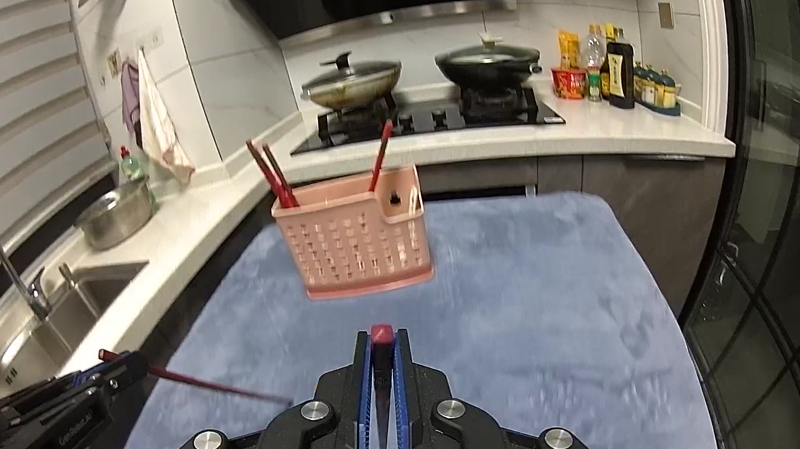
### Suppose the picture is shown in a mirror. Does the blue cloth located at 547,321 then appear on the right?
no

### Does the part of the blue cloth located at 547,321 fall inside the right half of the frame?
yes

